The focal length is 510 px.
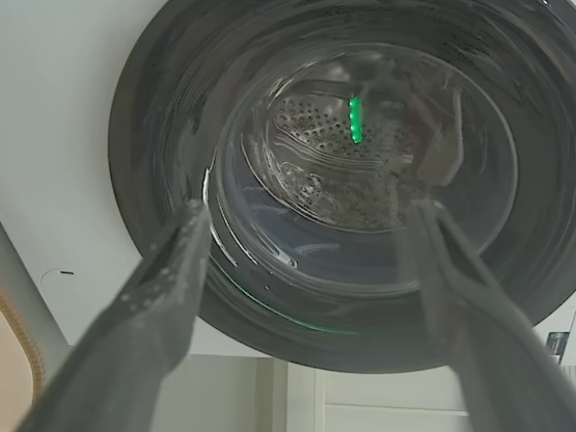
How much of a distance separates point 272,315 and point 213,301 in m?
0.074

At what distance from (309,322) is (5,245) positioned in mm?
444

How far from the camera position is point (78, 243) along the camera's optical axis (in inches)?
27.01

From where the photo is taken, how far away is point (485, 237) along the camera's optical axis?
0.534 meters

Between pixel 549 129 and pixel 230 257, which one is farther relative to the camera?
pixel 230 257

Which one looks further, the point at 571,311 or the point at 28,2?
the point at 571,311

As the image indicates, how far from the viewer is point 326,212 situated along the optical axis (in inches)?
24.27

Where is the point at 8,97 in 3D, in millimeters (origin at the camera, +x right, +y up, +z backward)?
(-304, 130, -561)

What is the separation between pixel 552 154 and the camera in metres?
0.459

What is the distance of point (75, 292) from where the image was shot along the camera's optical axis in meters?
0.753

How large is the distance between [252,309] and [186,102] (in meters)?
0.269

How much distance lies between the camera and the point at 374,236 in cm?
62.0

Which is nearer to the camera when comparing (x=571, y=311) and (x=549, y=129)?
(x=549, y=129)

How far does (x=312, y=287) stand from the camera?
0.623 metres

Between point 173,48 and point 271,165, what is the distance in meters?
0.179

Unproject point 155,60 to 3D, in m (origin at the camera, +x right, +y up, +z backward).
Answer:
(-0.121, 0.142, -0.461)

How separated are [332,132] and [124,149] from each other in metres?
0.216

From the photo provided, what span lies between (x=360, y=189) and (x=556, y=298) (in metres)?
0.242

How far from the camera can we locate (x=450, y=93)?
477mm

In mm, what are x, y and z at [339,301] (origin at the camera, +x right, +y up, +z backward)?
(63, -103, -620)

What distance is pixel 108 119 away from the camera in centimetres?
50.2
